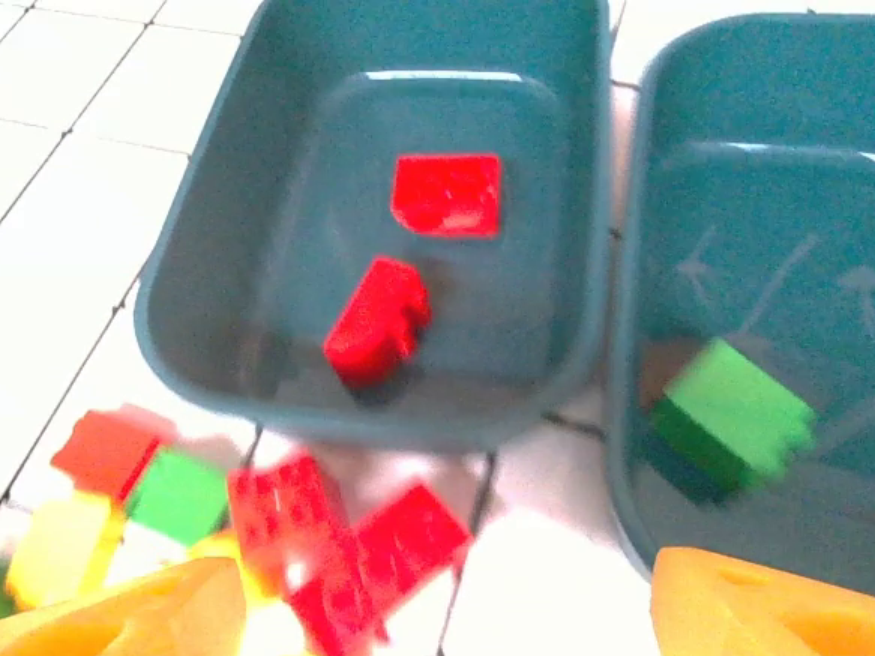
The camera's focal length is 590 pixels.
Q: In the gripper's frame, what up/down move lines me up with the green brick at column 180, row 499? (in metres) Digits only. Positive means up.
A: -0.071
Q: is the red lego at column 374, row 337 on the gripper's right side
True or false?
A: false
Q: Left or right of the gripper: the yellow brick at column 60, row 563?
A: left
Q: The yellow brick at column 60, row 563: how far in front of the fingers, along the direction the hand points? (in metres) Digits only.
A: 0.099
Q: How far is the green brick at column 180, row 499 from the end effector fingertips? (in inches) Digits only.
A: 6.3
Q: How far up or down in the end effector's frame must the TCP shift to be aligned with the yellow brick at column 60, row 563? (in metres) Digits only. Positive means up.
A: -0.095
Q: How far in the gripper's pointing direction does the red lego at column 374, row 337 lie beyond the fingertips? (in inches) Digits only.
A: 5.7
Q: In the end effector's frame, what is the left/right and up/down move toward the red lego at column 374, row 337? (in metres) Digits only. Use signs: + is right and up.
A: -0.025, -0.021
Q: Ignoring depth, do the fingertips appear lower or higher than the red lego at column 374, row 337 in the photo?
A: lower
